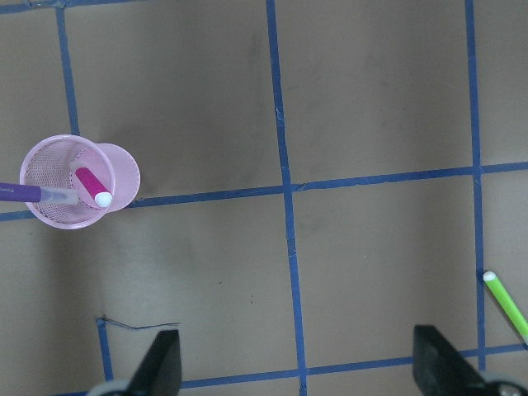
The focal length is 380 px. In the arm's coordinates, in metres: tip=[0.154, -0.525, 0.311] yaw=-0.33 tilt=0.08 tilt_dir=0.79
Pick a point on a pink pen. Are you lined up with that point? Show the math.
Pink pen: pixel (101, 195)
Where the gripper would land: (267, 234)
Offset right in the image ≈ -0.155 m
Offset up in the image ≈ 0.056 m
Image right, in the arm's axes = (cos(yaw), sin(yaw)) = (cos(-0.33), sin(-0.33)) = (0.946, -0.324)
Image up, in the arm's axes = (-sin(yaw), cos(yaw)) = (0.324, 0.946)
Move = offset right * image right + offset up * image up = -0.155 * (0.946, -0.324) + 0.056 * (0.324, 0.946) = (-0.128, 0.103) m
Goal = tip + move = (0.154, -0.525) + (-0.128, 0.103) = (0.026, -0.422) m
Distance to move = sqrt((-0.128)^2 + 0.103^2) = 0.164 m
Lined up (within 0.02 m)? 0.164 >= 0.02, so no
